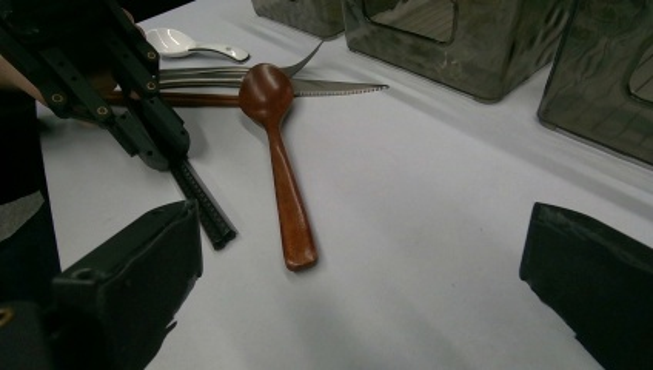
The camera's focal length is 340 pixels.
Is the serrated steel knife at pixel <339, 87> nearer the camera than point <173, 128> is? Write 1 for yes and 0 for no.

0

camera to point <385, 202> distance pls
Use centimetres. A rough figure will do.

18 centimetres

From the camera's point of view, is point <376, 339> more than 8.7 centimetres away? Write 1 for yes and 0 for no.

1

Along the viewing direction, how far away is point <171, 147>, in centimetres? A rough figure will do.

23 centimetres

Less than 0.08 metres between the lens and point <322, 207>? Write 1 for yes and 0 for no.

0

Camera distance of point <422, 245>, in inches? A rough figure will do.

6 inches

